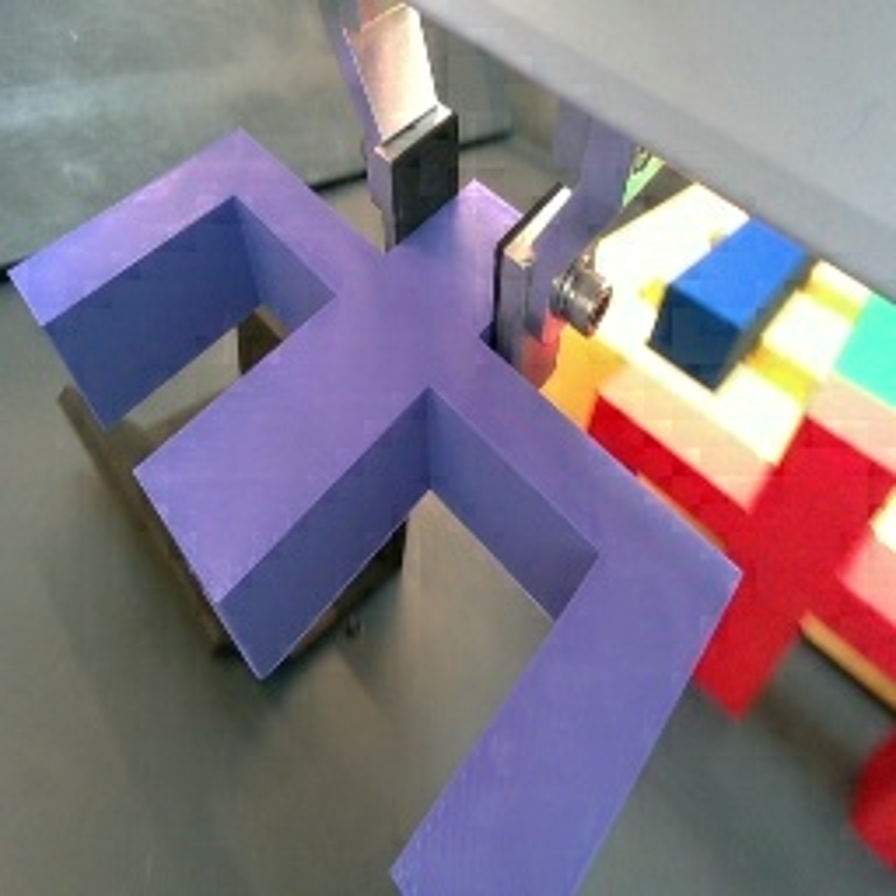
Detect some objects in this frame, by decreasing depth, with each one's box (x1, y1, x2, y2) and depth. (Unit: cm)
yellow block: [746, 262, 868, 406]; 29.6 cm
yellow block: [542, 326, 623, 430]; 28.4 cm
green block: [836, 294, 896, 406]; 24.4 cm
blue block: [651, 220, 812, 388]; 24.4 cm
yellow block: [872, 490, 896, 553]; 21.7 cm
red plastic block: [592, 364, 770, 546]; 19.6 cm

